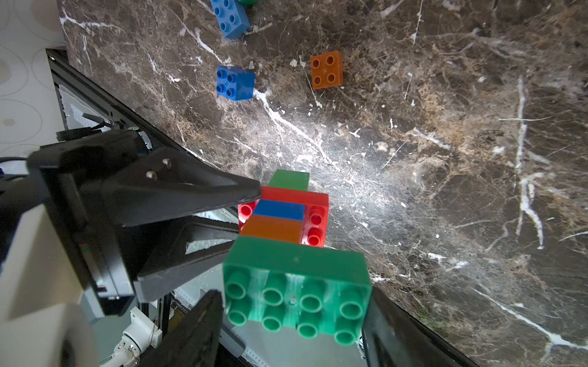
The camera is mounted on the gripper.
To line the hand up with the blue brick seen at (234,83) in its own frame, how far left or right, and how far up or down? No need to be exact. left 8 cm, up 8 cm
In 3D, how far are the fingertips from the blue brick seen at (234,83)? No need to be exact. about 25 cm
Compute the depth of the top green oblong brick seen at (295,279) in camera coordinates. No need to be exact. about 9 cm
